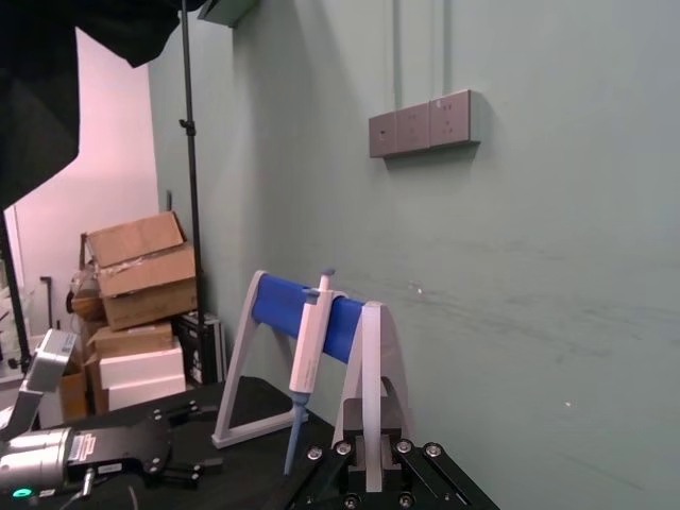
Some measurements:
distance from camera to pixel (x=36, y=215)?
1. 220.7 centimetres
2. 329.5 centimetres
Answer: 1
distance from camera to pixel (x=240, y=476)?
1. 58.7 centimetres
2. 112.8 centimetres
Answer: 1
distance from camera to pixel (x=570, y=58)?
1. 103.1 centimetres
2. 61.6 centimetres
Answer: 2
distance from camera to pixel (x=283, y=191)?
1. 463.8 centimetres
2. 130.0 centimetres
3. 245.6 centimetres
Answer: 2
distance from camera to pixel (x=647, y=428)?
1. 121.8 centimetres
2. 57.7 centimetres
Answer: 2
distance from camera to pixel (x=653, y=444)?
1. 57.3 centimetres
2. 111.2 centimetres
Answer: 1
